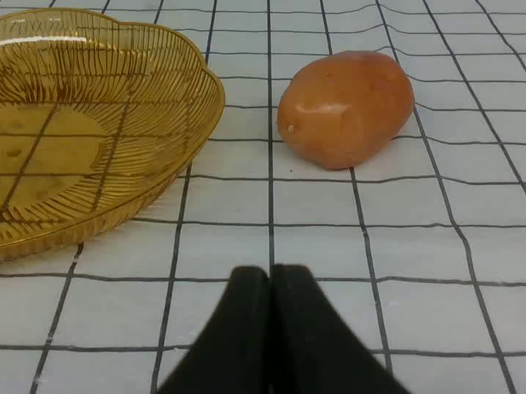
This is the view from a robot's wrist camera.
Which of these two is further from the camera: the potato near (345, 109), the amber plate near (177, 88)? the amber plate
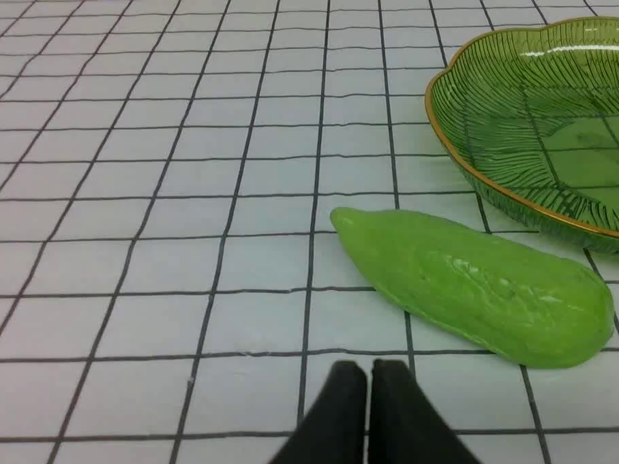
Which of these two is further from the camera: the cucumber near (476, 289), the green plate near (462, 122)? the green plate
